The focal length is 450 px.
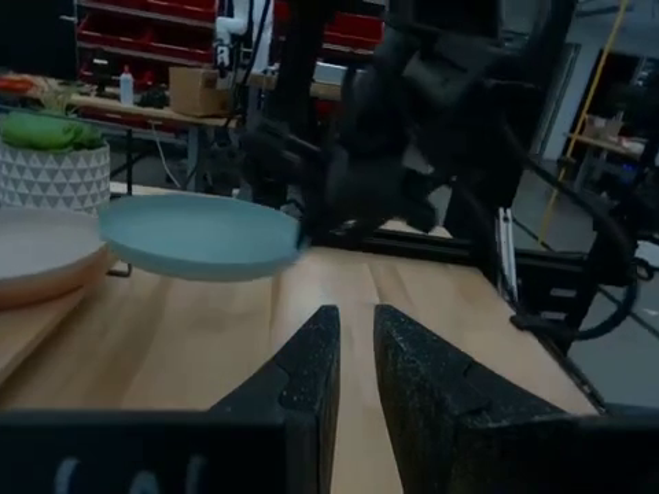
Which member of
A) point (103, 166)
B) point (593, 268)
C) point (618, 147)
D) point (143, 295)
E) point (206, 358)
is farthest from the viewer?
point (618, 147)

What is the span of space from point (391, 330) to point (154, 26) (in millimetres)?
3910

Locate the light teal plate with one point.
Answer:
(202,233)

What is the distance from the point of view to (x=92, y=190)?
57.5 cm

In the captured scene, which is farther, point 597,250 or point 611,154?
point 611,154

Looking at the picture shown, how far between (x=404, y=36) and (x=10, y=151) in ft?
1.58

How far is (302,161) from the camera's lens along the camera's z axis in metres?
0.36

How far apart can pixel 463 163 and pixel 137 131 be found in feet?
11.04

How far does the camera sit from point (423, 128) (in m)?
0.29

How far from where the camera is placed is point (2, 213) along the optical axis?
0.48 m

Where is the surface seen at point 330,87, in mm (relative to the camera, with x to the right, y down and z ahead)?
(2, -933, 2602)

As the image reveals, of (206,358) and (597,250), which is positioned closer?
(206,358)

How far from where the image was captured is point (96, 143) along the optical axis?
0.58 m

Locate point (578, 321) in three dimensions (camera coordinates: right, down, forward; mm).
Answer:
(448, 135, 802)

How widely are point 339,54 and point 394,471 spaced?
3411mm

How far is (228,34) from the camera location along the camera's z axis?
101.69 inches

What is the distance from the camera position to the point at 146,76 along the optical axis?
3327mm

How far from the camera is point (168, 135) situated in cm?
323.3
